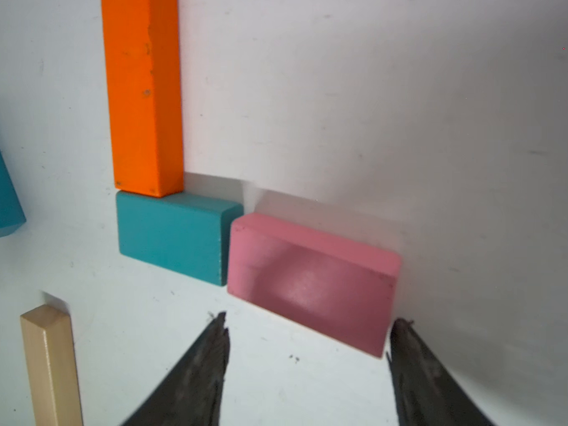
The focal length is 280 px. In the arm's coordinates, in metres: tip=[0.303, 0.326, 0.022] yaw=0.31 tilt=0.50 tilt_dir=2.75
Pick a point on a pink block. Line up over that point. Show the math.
Pink block: at (312, 285)
Spot straight below the gripper: (329, 311)
Error right in the image ≈ 0.000 m
Error up in the image ≈ 0.019 m
Image right, in the arm's axes = (cos(yaw), sin(yaw)) = (cos(0.31), sin(0.31)) = (0.952, 0.305)
Image up, in the arm's axes = (-sin(yaw), cos(yaw)) = (-0.305, 0.952)
Move = error right · image right + error up · image up = 0.000 · (0.952, 0.305) + 0.019 · (-0.305, 0.952) = (-0.006, 0.018) m
Goal = tip + move = (0.303, 0.326) + (-0.006, 0.018) = (0.297, 0.344) m
Distance to move = √((-0.006)² + 0.018²) = 0.019 m
Lined up before the move (within 0.02 m)? 0.019 < 0.02, so yes
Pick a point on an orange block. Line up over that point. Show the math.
Orange block: at (140, 73)
Spot straight below the gripper: (329, 311)
Error right in the image ≈ -0.073 m
Error up in the image ≈ 0.084 m
Image right, in the arm's axes = (cos(yaw), sin(yaw)) = (cos(0.31), sin(0.31)) = (0.952, 0.305)
Image up, in the arm's axes = (-sin(yaw), cos(yaw)) = (-0.305, 0.952)
Move = error right · image right + error up · image up = -0.073 · (0.952, 0.305) + 0.084 · (-0.305, 0.952) = (-0.095, 0.058) m
Goal = tip + move = (0.303, 0.326) + (-0.095, 0.058) = (0.208, 0.384) m
Distance to move = √((-0.095)² + 0.058²) = 0.111 m
Lined up before the move (within 0.02 m)? 0.111 ≥ 0.02, so no
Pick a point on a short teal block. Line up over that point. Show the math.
Short teal block: at (170, 237)
Spot straight below the gripper: (329, 311)
Error right in the image ≈ -0.062 m
Error up in the image ≈ 0.023 m
Image right, in the arm's axes = (cos(yaw), sin(yaw)) = (cos(0.31), sin(0.31)) = (0.952, 0.305)
Image up, in the arm's axes = (-sin(yaw), cos(yaw)) = (-0.305, 0.952)
Move = error right · image right + error up · image up = -0.062 · (0.952, 0.305) + 0.023 · (-0.305, 0.952) = (-0.066, 0.003) m
Goal = tip + move = (0.303, 0.326) + (-0.066, 0.003) = (0.237, 0.329) m
Distance to move = √((-0.066)² + 0.003²) = 0.066 m
Lined up before the move (within 0.02 m)? 0.066 ≥ 0.02, so no
